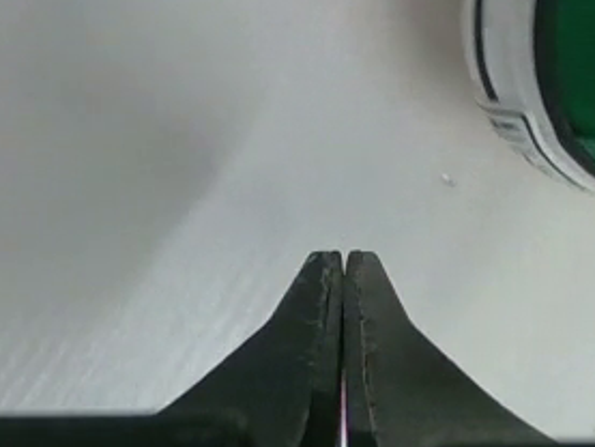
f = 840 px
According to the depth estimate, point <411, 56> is 0.197 m from the camera.
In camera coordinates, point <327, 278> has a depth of 0.128 m.
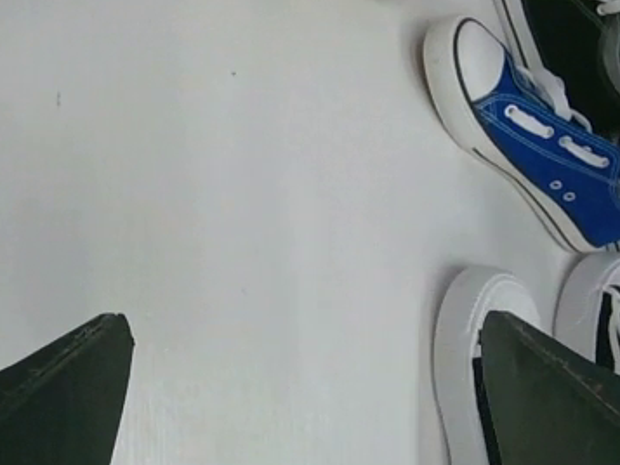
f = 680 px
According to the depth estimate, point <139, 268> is 0.346 m from the camera.
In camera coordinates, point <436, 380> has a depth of 0.463 m.
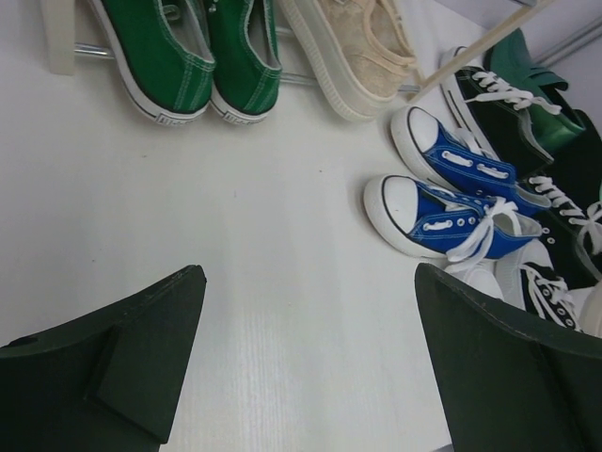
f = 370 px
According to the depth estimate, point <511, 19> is 0.409 m from the camera.
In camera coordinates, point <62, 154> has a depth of 0.286 m.
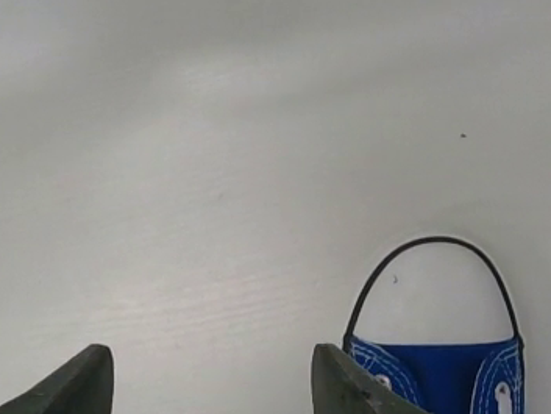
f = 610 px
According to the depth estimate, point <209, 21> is 0.350 m from the camera.
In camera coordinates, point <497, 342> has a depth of 0.267 m.
